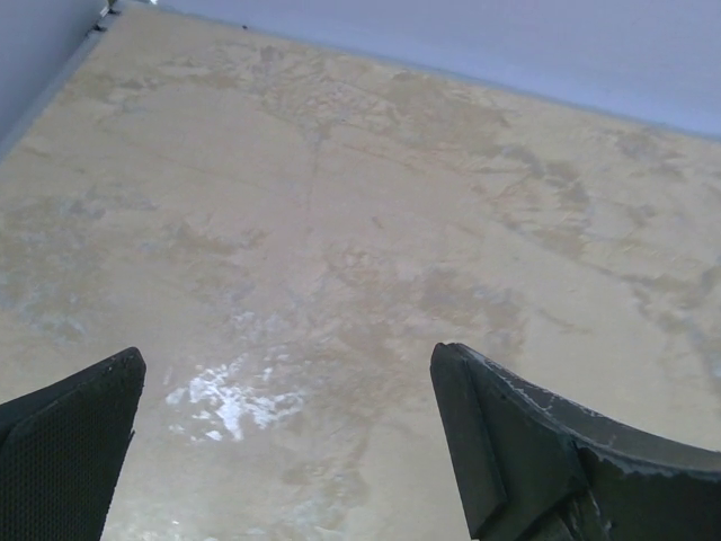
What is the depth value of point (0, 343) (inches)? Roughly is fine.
Approx. 11 in.

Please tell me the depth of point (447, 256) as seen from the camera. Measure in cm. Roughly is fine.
Approx. 35 cm.

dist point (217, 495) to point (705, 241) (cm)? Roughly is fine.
Approx. 41 cm.

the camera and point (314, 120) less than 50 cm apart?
Yep.

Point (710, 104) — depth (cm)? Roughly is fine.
Approx. 47 cm.

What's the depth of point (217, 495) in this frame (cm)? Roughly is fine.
Approx. 25 cm.

